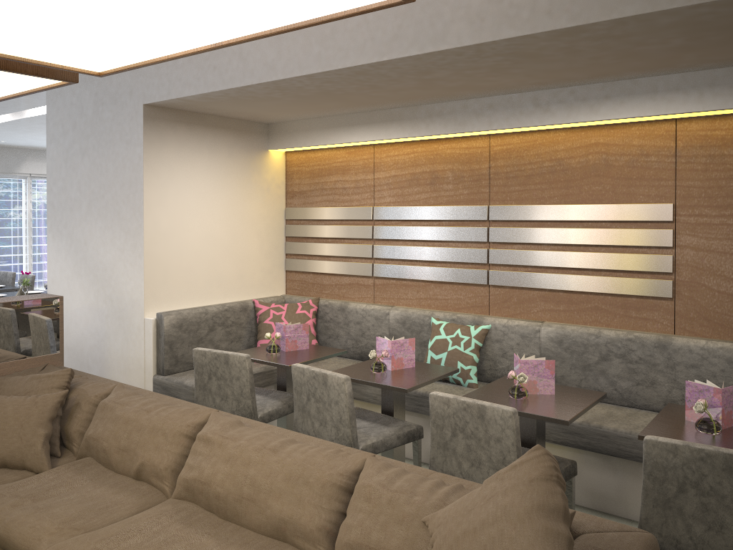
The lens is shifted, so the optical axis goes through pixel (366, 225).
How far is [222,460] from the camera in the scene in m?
2.28

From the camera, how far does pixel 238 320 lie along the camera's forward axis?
14.6ft

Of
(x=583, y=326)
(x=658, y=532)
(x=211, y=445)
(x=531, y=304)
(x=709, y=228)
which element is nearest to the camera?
(x=658, y=532)

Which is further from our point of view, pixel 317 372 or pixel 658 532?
pixel 317 372

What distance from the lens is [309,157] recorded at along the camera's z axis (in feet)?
16.1

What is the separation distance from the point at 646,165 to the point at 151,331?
3103mm

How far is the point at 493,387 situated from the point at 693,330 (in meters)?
1.16

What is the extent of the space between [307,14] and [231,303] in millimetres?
3344

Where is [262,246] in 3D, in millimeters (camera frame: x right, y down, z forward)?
(-801, 166, 4870)

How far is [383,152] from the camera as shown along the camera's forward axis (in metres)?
4.49

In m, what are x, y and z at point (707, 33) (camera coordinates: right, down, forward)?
(1.33, -0.75, 2.46)

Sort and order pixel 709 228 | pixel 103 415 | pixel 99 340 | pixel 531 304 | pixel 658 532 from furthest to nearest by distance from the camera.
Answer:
1. pixel 99 340
2. pixel 531 304
3. pixel 709 228
4. pixel 103 415
5. pixel 658 532

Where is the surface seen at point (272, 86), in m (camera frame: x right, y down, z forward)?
(-0.52, -0.76, 3.47)

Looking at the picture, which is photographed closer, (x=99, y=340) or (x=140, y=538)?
(x=140, y=538)

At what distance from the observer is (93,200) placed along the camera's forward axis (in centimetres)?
440

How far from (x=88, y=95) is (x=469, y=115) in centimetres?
265

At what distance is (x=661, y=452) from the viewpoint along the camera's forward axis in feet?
6.55

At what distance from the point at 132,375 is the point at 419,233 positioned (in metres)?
2.11

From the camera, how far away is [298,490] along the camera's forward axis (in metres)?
2.08

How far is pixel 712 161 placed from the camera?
3238 millimetres

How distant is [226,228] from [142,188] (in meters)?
0.73

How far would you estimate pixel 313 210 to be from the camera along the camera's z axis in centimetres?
486
